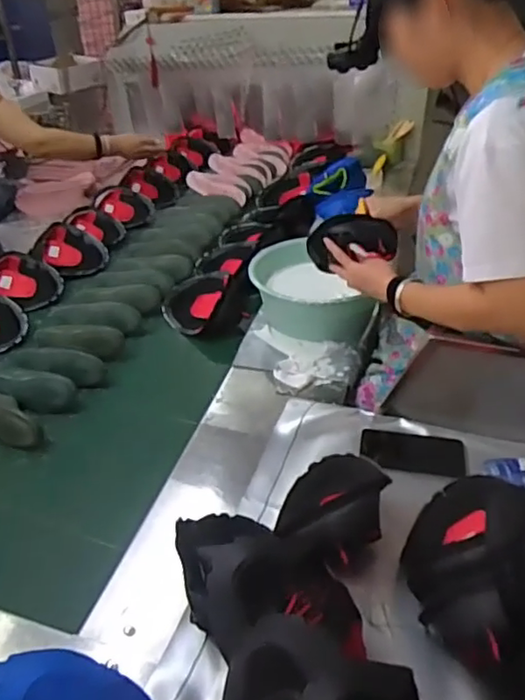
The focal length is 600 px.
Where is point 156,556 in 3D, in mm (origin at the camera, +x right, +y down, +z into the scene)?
(-164, 315, 893)

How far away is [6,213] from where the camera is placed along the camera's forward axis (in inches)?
77.09

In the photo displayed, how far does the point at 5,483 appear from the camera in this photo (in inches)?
40.78

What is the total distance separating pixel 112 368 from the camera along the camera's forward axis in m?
1.271

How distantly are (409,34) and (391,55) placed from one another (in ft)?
0.247

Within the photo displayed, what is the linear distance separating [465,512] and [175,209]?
55.28 inches

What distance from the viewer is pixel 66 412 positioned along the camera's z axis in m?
1.207

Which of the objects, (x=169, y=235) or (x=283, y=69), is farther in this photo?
(x=283, y=69)

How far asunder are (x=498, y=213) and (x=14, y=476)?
0.904 m

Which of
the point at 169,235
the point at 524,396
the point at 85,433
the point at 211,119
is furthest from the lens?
the point at 211,119

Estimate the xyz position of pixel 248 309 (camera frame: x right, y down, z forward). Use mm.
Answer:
(-38, -96, 1440)

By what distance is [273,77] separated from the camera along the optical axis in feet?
7.602

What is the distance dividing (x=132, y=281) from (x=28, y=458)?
57.3 centimetres

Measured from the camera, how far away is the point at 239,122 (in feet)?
8.051

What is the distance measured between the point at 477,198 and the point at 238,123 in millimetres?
1773

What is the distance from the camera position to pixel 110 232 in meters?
1.840

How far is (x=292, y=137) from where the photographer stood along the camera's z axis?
95.36 inches

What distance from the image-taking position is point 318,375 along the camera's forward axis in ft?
4.056

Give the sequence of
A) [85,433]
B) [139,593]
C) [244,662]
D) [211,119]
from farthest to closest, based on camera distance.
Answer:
[211,119]
[85,433]
[139,593]
[244,662]

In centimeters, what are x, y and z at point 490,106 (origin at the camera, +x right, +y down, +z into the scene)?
(30.4, -32.8, 85.0)

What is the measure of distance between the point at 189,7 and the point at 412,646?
92.22 inches

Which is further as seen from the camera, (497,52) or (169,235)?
(169,235)

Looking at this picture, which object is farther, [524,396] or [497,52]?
[524,396]
